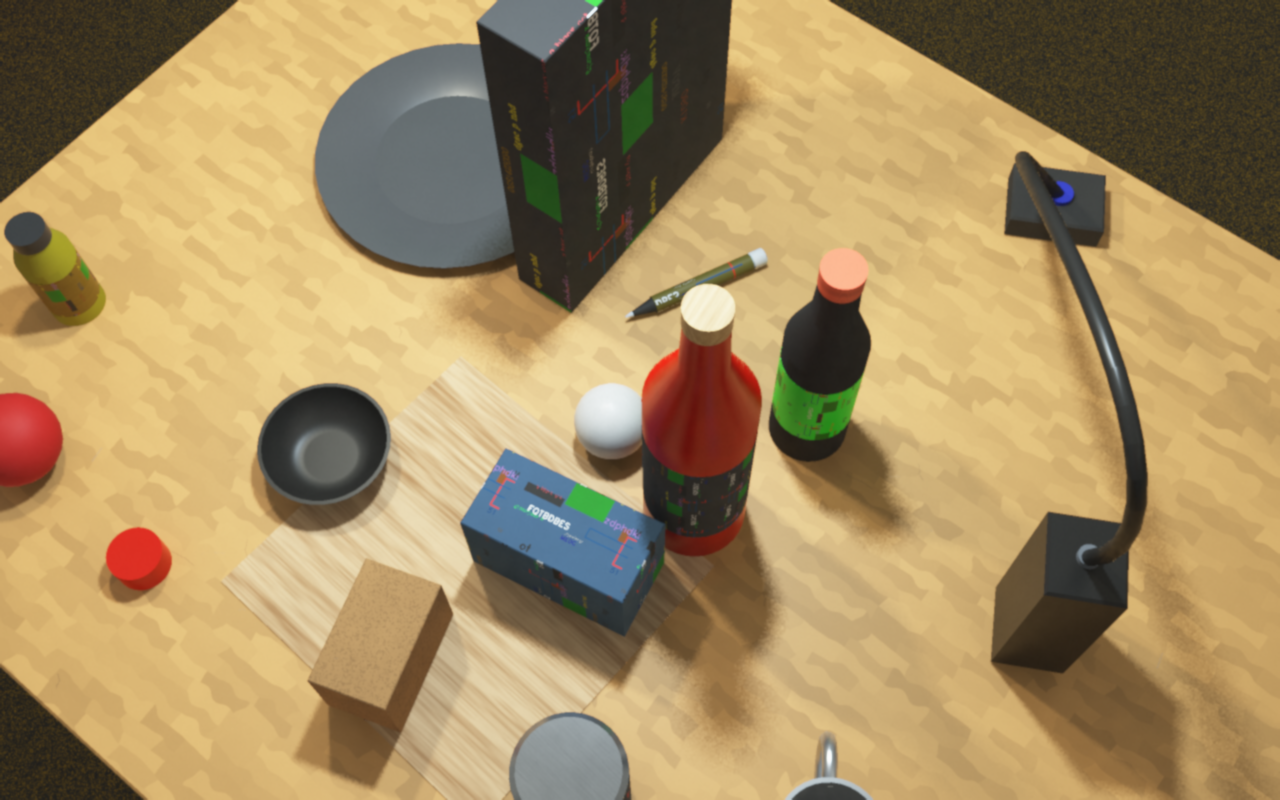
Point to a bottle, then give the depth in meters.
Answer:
(700, 430), 0.850 meters

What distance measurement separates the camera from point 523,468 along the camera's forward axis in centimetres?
97.5

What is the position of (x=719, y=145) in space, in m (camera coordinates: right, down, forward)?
(0.068, -0.217, 1.193)

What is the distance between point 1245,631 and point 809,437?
0.340 metres

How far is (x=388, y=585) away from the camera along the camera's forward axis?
951 millimetres

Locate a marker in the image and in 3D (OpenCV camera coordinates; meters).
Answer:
(706, 277), at (0.053, -0.098, 1.119)

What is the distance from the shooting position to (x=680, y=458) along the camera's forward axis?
2.869 feet

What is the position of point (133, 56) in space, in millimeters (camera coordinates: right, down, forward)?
(-763, -517, 2108)

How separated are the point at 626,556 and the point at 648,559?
17mm

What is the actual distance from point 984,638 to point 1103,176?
1.324 feet

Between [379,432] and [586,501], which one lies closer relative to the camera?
[586,501]

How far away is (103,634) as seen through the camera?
1008 millimetres

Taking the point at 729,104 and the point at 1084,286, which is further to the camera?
the point at 729,104

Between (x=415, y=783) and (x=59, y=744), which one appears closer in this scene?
(x=415, y=783)

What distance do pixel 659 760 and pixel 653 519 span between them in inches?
6.58

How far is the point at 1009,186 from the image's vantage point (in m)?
1.159

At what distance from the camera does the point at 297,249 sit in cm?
115.1

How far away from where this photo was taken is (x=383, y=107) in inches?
47.35

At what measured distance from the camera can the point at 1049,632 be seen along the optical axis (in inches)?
36.05
